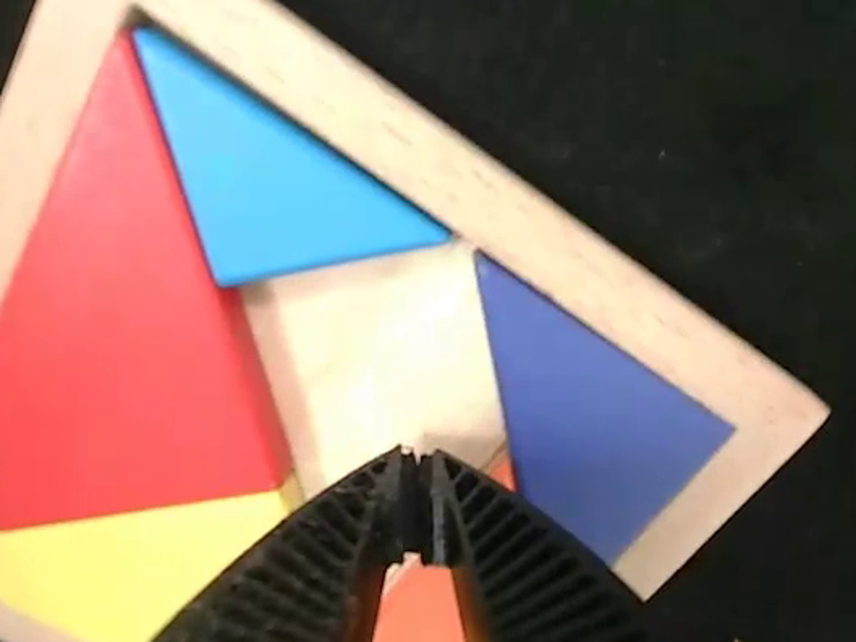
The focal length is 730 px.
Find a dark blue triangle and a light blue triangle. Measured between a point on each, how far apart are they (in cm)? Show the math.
Dark blue triangle: at (589, 403), depth ≈ 11.1 cm
Light blue triangle: at (267, 186), depth ≈ 9.8 cm
Gap in the image plane ≈ 5.4 cm
Depth gap = 11.1 - 9.8 = 1.3 cm
Distance = √(gap in the image plane² + depth gap²) = √(5.4² + 1.3²) = 5.6 cm
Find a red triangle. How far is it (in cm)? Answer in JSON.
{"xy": [105, 342], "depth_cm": 10.5}
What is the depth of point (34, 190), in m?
0.10
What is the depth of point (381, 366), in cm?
11.4
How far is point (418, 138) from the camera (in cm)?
9.7
